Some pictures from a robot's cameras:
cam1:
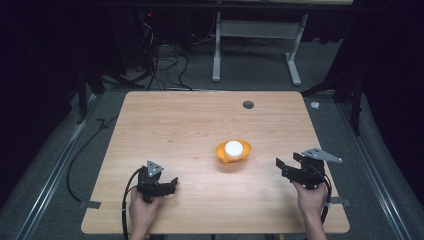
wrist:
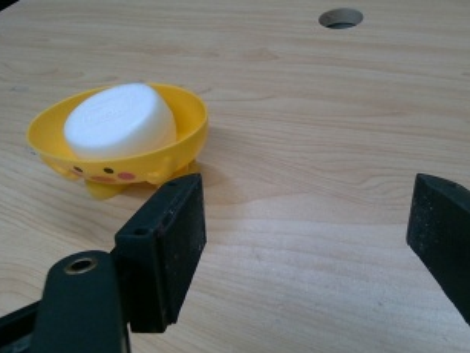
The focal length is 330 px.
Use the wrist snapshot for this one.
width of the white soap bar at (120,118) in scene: 6.3 cm
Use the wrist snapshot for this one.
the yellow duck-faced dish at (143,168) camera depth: 19.7 cm
